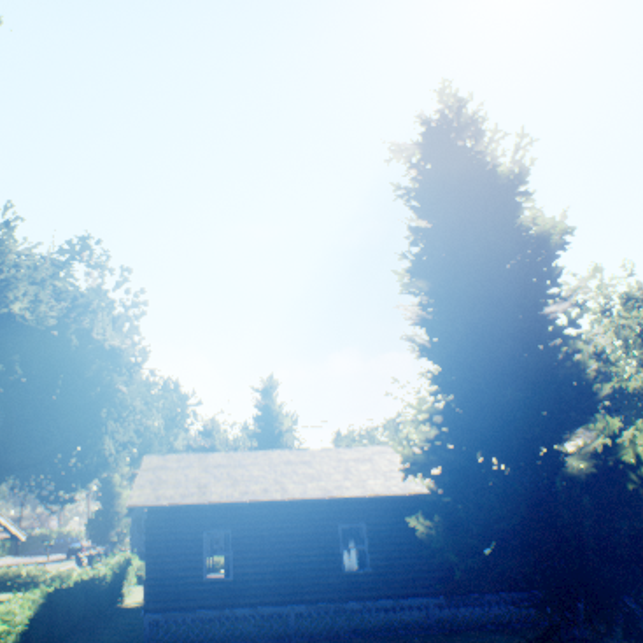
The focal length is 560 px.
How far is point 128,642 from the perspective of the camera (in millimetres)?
21474

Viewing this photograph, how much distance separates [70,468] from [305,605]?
79.0 ft

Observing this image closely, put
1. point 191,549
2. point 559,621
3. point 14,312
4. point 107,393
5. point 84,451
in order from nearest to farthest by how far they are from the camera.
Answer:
point 559,621, point 191,549, point 14,312, point 107,393, point 84,451

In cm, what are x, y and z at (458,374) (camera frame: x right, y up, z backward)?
(450, -163, -2047)

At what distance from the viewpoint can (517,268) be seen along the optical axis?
20.8 meters

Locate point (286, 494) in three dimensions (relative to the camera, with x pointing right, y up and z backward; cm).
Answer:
(-144, -613, -2135)

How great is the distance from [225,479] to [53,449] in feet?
63.4

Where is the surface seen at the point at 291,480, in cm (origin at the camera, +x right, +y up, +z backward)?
(-134, -608, -2301)

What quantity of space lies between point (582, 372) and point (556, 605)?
6.96 meters

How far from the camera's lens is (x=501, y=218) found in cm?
2185

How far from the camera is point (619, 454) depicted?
1962cm

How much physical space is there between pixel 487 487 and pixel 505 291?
6.76 meters

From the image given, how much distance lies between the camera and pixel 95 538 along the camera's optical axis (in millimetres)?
73251

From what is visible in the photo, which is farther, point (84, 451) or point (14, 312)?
point (84, 451)

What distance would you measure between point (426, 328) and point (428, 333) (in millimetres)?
1707

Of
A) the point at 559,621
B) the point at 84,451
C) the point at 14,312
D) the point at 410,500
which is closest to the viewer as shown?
the point at 559,621

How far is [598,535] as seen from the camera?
2089cm

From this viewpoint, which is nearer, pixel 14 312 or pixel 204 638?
pixel 204 638

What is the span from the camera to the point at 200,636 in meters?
20.4

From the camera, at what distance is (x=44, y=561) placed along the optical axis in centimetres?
6635

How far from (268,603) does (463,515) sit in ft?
24.4

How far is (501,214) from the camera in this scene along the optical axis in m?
21.9
